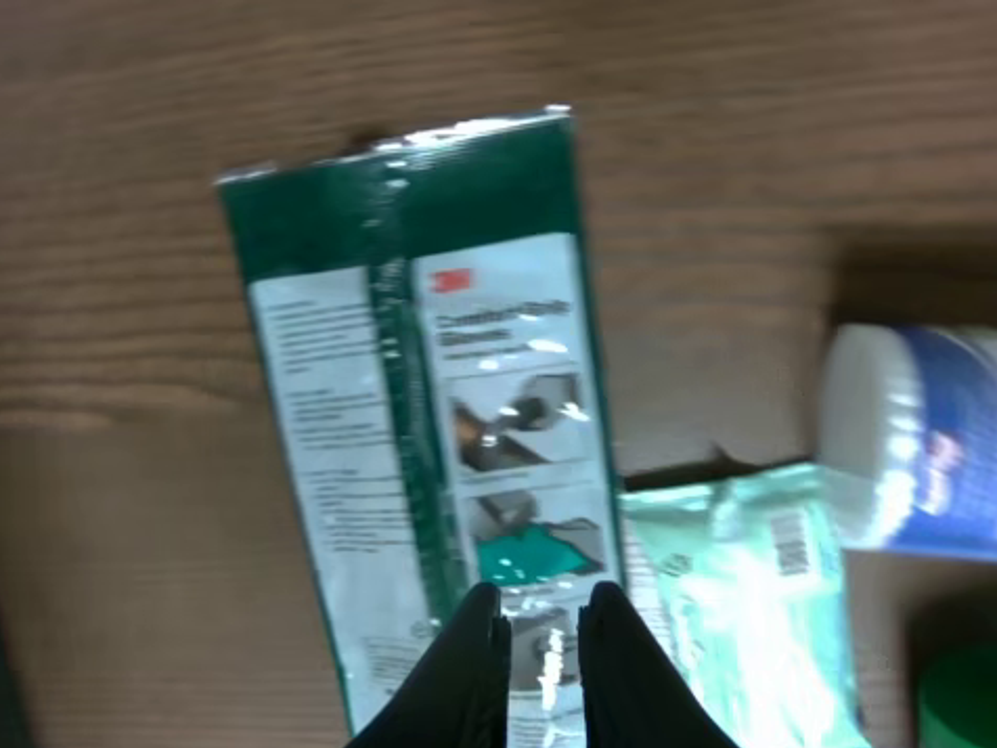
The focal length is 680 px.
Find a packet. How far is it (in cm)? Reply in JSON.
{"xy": [413, 260], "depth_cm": 25.8}
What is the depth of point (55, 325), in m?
0.290
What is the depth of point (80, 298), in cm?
28.6
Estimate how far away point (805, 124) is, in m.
0.247
